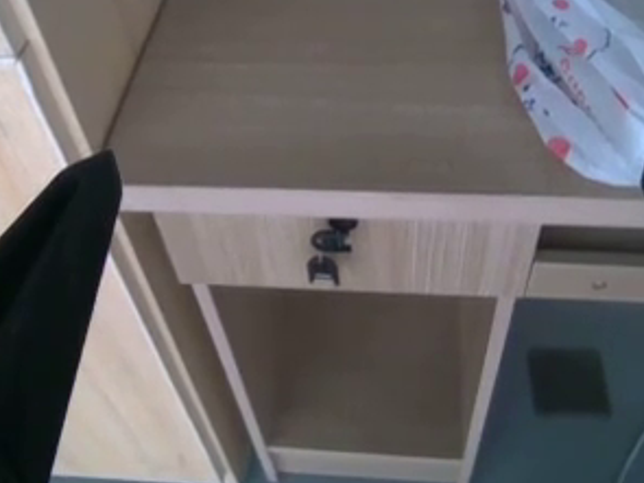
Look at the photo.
Does the camera see the spot at 629,407 at a greater distance than the spot at 566,237?
Answer:
Yes.
How far apart are the spot at 132,237 and the spot at 476,55 in real space, point to point? A rough figure will do.
Answer:
31 cm.
Tell which is farther away: the spot at 531,22 or the spot at 391,289.
Answer:
The spot at 391,289.
is the spot at 476,55 closer than 80 cm to the camera
Answer:
Yes.
What distance separates the spot at 356,134 from the camera? A rough figure will do.
Answer:
51 cm.
From the camera's point of view, is the spot at 132,237 more than 23 cm away?
Answer:
Yes.
